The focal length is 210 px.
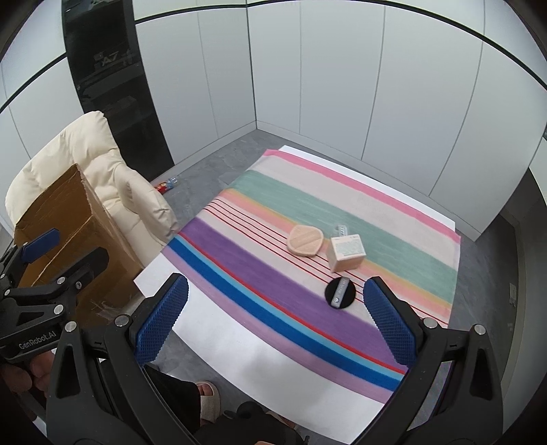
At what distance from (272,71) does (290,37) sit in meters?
0.295

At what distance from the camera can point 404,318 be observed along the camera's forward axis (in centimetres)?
6.5

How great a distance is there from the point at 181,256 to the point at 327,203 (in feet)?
1.079

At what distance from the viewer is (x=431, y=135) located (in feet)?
2.536

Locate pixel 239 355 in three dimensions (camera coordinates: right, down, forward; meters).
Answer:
(-0.053, 0.214, 0.268)

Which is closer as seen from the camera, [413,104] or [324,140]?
[413,104]

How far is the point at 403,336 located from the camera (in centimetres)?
6.1

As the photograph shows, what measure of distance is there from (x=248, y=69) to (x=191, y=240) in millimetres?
1386

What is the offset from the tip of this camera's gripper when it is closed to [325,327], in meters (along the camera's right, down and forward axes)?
(0.080, 0.140, 0.163)

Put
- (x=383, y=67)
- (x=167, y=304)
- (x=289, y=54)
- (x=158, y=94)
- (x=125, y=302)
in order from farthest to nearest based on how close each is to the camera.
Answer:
(x=289, y=54), (x=158, y=94), (x=383, y=67), (x=125, y=302), (x=167, y=304)

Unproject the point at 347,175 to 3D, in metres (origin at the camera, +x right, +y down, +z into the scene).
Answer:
(0.192, -0.105, 0.523)

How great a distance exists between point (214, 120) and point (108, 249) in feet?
4.109

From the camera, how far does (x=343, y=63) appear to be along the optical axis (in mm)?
854

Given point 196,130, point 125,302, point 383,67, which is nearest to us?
point 125,302

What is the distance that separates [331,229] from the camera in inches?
16.34

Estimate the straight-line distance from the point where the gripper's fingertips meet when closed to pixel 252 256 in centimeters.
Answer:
25.9

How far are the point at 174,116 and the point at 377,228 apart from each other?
1212 mm

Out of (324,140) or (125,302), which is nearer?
(125,302)

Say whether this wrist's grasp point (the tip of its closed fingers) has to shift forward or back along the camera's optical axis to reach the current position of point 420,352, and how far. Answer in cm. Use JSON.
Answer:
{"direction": "back", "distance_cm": 8.1}

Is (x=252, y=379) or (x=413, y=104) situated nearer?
(x=252, y=379)

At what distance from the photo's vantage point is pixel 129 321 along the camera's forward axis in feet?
0.202

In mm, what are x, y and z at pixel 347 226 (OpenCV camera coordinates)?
(150, 22, 418)

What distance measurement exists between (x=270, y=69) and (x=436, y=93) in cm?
102.8

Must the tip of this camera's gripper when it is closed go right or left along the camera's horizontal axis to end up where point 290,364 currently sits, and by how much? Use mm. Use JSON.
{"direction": "right", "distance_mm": 23}

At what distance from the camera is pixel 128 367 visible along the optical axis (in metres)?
0.040

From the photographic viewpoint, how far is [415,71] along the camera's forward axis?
629 mm

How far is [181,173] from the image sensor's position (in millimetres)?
1320
